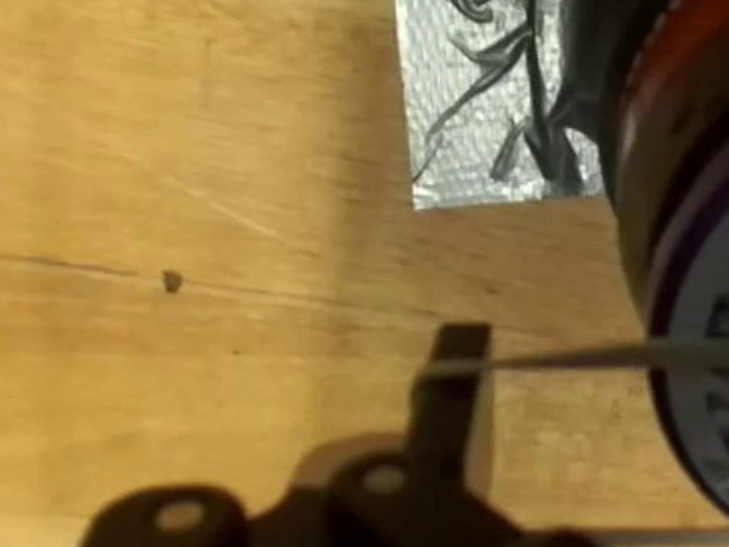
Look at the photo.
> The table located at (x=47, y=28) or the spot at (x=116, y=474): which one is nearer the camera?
table located at (x=47, y=28)
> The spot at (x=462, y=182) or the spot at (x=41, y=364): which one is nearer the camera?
spot at (x=462, y=182)
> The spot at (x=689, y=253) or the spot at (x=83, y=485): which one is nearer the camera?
spot at (x=689, y=253)
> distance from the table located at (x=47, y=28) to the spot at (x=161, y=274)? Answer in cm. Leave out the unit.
6.4
